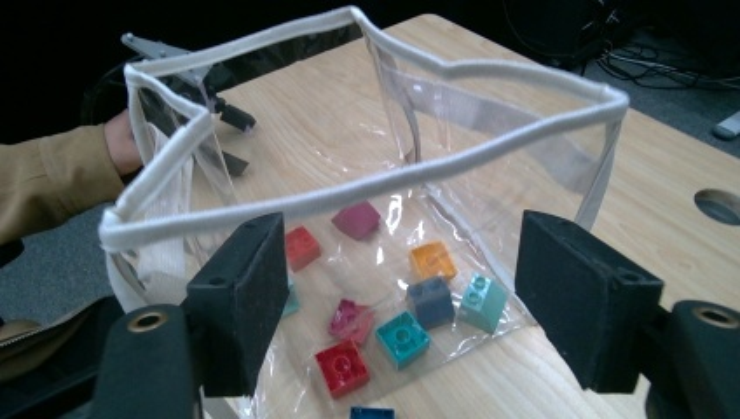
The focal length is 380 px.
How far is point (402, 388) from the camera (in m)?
0.288
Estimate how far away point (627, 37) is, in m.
1.724
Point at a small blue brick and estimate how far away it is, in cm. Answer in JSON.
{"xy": [484, 299], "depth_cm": 29.9}
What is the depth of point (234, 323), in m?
0.068
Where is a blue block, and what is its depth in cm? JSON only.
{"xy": [402, 336], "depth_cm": 29.8}
